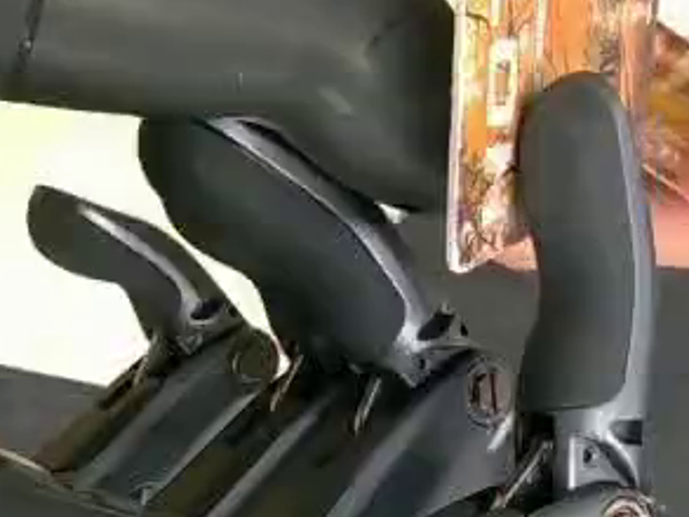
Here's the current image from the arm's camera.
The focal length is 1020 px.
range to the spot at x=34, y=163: 48.0 centimetres.
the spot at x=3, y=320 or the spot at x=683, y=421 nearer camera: The spot at x=3, y=320.
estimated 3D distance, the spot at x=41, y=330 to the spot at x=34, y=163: 8.8 centimetres.
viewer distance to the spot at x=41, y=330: 52.2 centimetres.
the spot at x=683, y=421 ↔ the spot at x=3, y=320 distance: 163.9 centimetres.
